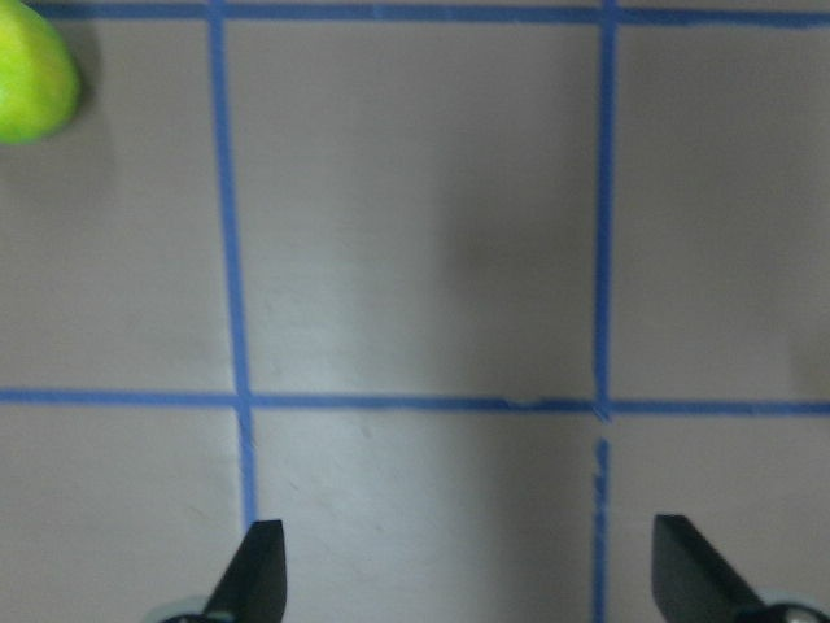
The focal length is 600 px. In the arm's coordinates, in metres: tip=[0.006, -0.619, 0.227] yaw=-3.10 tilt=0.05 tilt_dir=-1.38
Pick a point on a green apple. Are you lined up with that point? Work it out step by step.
Green apple: pixel (39, 72)
Going straight down, the gripper lands at: (443, 377)
Error right in the image: about -0.214 m
Error up in the image: about 0.181 m
Image right, in the arm's axes = (cos(yaw), sin(yaw)) = (cos(-3.10), sin(-3.10)) = (-0.999, -0.042)
Image up, in the arm's axes = (-sin(yaw), cos(yaw)) = (0.042, -0.999)
Move = error right * image right + error up * image up = -0.214 * (-0.999, -0.042) + 0.181 * (0.042, -0.999) = (0.221, -0.172) m
Goal = tip + move = (0.006, -0.619) + (0.221, -0.172) = (0.227, -0.791) m
Distance to move = sqrt(0.221^2 + (-0.172)^2) = 0.280 m
Lined up (within 0.02 m)? 0.280 >= 0.02, so no
